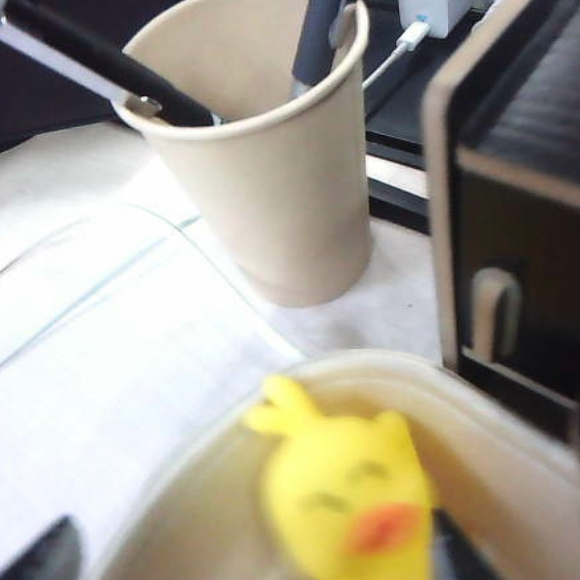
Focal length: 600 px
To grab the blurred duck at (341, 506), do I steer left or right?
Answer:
Right.
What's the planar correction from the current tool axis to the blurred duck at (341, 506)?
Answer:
Right 1.4 cm / down 2.9 cm.
